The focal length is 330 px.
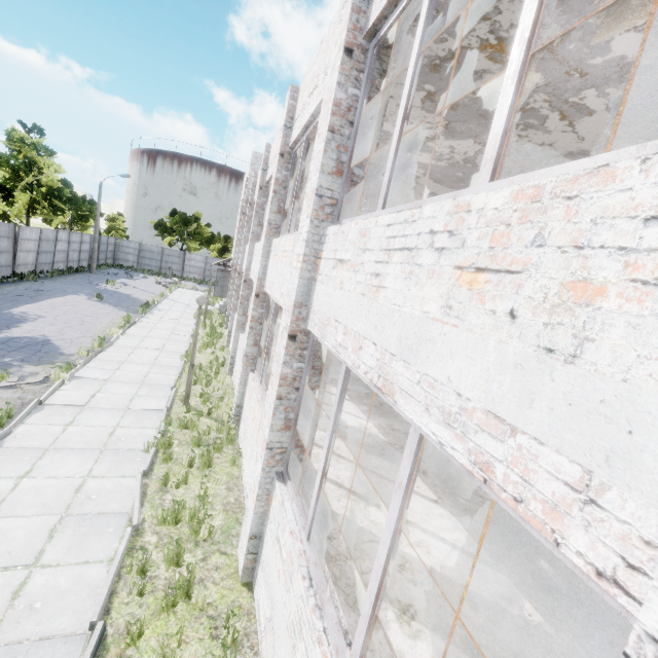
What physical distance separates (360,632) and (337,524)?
2759mm

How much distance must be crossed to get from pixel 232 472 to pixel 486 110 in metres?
8.60

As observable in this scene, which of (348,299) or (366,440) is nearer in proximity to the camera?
(348,299)

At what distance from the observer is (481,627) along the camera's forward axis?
3.87 meters

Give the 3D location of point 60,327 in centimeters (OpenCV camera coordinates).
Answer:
(-1221, -7, 1495)

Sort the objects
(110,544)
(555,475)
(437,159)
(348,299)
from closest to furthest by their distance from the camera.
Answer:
(555,475) < (348,299) < (110,544) < (437,159)

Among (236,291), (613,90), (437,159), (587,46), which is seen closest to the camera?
(587,46)

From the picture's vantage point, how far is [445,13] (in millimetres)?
3666

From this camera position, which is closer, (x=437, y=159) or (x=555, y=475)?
(x=555, y=475)

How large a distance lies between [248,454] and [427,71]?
297 inches

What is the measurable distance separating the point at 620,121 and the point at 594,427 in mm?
6153

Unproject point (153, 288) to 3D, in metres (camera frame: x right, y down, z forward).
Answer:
(-17.13, -3.97, 32.16)

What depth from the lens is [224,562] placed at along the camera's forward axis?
17.4ft

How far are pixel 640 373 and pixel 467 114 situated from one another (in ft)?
19.9

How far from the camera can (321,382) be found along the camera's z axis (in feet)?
15.5

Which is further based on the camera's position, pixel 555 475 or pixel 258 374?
pixel 258 374

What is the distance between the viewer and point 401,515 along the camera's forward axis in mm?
2156

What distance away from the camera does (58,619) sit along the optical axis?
4.09m

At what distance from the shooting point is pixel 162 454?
7.25m

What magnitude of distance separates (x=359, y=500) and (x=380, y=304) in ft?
14.5

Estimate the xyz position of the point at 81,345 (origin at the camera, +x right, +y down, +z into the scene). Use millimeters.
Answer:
(-9976, 684, 13273)

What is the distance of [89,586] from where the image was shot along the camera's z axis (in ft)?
14.9

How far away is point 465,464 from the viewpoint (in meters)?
1.53
